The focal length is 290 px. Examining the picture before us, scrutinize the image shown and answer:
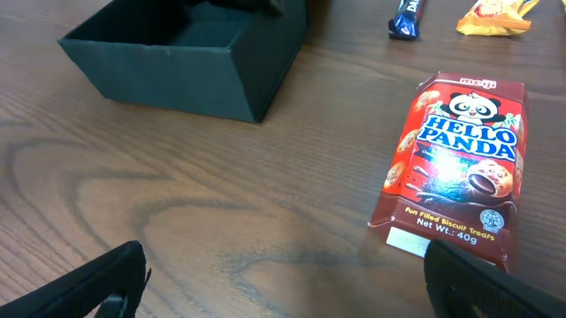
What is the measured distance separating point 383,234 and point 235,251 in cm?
10.5

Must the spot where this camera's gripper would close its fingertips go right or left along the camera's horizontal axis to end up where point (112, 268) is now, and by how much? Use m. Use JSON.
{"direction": "left", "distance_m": 0.047}

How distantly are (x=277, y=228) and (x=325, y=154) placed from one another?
7.7cm

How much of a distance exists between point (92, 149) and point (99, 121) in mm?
43

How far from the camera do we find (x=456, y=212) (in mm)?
162

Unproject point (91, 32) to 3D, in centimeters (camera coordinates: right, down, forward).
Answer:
(-20.3, -13.5, 30.5)

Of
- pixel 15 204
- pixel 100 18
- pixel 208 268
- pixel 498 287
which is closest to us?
pixel 498 287

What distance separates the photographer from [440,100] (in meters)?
0.209

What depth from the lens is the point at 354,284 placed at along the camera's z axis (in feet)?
0.607

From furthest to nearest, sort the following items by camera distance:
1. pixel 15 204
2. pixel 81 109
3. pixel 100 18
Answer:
pixel 81 109
pixel 100 18
pixel 15 204

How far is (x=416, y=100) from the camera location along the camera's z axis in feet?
0.763

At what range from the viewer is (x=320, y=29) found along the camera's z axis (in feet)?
1.192

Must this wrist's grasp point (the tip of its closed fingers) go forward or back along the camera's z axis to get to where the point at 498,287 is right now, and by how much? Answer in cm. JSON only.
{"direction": "back", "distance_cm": 2.9}

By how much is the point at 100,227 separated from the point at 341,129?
22.6 cm

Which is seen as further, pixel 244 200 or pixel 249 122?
pixel 249 122

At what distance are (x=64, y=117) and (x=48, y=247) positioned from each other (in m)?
0.172

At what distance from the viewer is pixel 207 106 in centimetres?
28.1

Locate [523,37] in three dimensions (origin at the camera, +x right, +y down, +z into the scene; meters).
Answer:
(0.253, -0.126, 0.297)

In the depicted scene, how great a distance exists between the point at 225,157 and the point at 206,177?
2.6 centimetres

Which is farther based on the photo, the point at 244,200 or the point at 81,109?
the point at 81,109

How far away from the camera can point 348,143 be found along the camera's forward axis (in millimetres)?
252

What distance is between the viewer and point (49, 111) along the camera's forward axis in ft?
1.153

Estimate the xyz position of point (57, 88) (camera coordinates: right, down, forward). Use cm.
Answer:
(-29.8, -9.2, 37.8)

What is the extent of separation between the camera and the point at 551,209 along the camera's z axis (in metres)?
0.192

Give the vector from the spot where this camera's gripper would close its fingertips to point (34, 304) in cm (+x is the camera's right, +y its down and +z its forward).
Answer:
(-5.1, -0.4, -3.6)

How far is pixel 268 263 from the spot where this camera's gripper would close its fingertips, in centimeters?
11.4

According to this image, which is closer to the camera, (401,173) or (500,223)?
(500,223)
